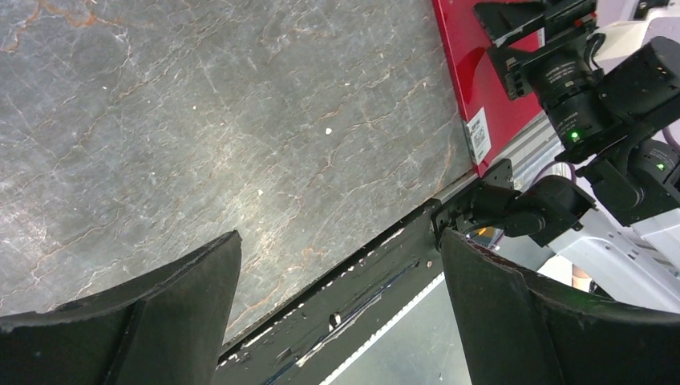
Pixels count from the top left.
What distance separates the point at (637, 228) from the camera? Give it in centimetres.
Its depth is about 35.8 cm.
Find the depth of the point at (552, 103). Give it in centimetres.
38.1 cm or so.
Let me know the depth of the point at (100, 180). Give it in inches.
Somewhere near 10.3 in.
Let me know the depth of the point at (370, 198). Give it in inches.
Approximately 16.8 in.
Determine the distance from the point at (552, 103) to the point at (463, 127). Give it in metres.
Estimated: 0.139 m.
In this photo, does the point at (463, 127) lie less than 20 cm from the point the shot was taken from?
No
